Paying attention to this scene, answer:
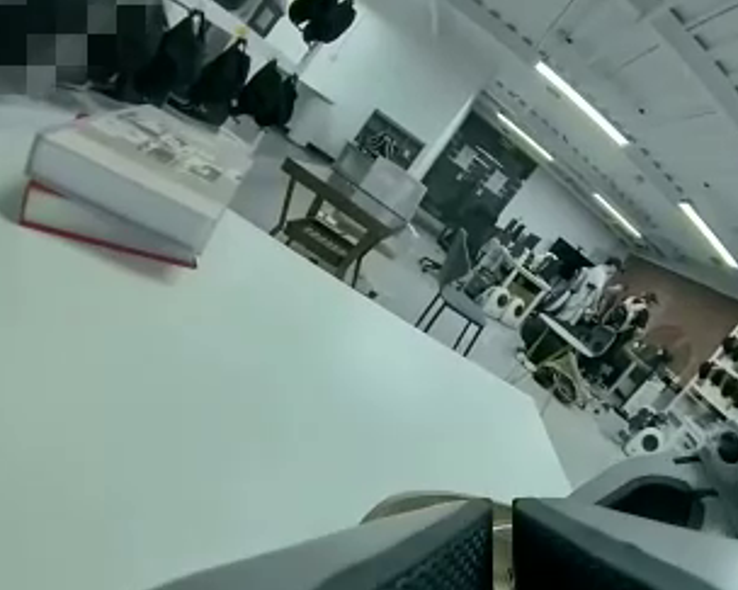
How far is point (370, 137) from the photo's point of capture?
468.2cm

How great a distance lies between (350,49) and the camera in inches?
173.90

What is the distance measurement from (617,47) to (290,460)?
12.023 feet

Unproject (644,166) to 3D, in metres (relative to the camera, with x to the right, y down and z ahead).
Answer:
(3.033, -1.587, 3.288)

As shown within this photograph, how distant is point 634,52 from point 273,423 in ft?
11.686

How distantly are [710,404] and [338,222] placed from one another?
420.9 centimetres

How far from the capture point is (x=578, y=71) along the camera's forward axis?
123.62 inches

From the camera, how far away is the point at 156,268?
34.0 cm

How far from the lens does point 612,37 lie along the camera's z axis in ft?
7.379

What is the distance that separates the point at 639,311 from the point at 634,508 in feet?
13.283

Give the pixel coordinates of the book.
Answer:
(127, 188)

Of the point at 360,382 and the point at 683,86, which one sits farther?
the point at 683,86

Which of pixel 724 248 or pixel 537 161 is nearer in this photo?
pixel 724 248

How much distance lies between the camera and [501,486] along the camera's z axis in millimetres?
328

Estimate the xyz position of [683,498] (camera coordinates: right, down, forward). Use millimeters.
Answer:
(161, 113, 130)

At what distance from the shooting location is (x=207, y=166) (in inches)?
16.34

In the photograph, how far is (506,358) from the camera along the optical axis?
322.3 cm

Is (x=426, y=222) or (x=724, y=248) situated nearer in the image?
(x=724, y=248)
